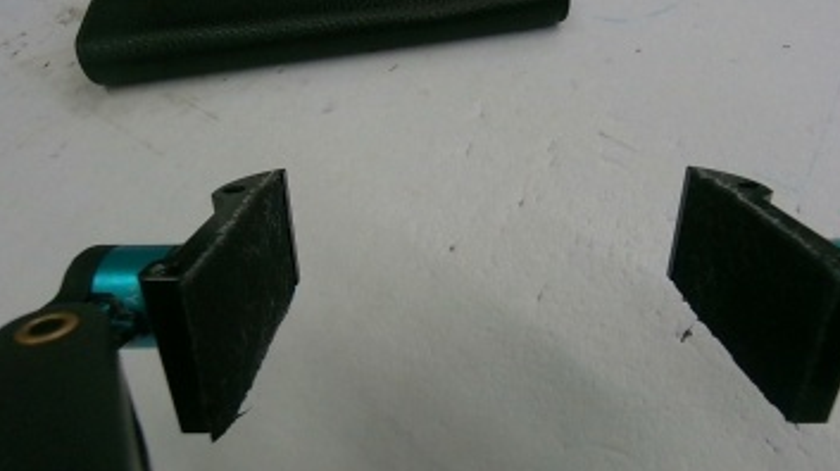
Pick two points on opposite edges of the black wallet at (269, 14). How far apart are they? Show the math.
True size ≈ 18.3 cm
Edges: (86, 14), (565, 14)
Size in pixels = 565 − 86 = 479 px
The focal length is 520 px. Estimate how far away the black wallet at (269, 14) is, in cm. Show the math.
Depth = focal length × true size ÷ size in pixels = 520 × 18.3 ÷ 479 = 19.9 cm
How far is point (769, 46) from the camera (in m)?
0.206
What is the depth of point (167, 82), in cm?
19.8
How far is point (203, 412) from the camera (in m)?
0.074
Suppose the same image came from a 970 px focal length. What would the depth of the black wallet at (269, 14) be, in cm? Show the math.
Depth = focal length × true size ÷ size in pixels = 970 × 18.3 ÷ 479 = 37.1 cm
